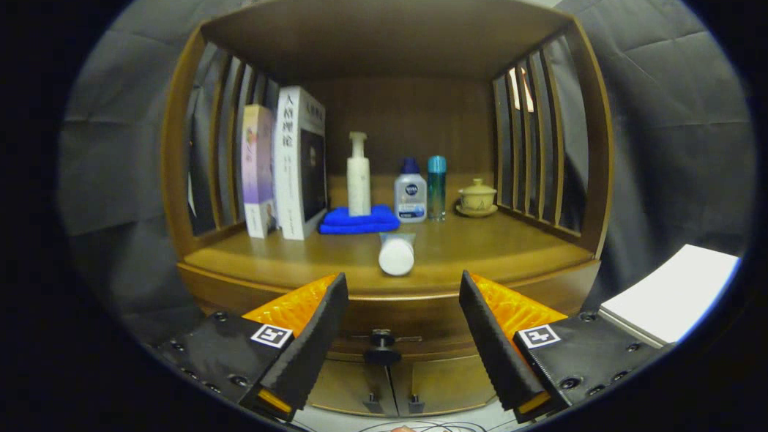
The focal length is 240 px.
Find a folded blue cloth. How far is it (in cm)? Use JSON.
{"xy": [359, 221], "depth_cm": 37.5}
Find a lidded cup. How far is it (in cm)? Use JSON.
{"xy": [477, 196], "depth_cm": 45.2}
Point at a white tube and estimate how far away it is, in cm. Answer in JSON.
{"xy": [396, 255], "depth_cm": 22.6}
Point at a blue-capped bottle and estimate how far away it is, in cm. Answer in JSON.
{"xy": [410, 190], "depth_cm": 42.8}
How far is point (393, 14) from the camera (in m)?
0.252
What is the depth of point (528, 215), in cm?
40.4
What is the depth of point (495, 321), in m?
0.085
